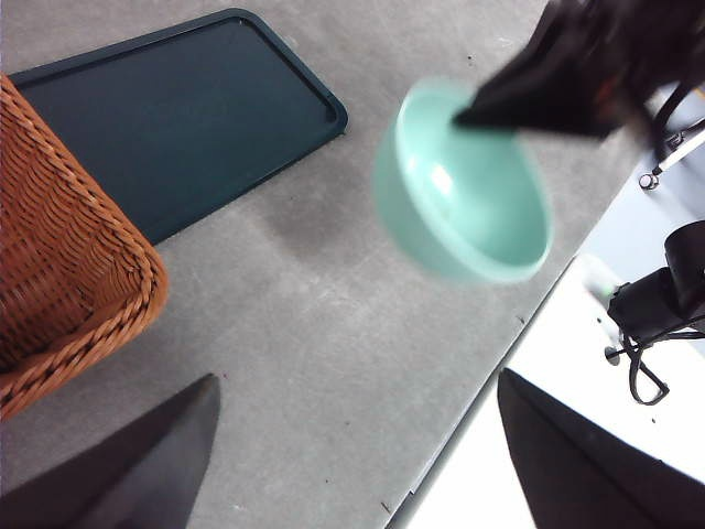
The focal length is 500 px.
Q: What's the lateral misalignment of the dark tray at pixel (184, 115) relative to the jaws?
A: Left: 147 mm.
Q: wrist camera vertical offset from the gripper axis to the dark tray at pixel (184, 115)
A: Up: 42 mm.
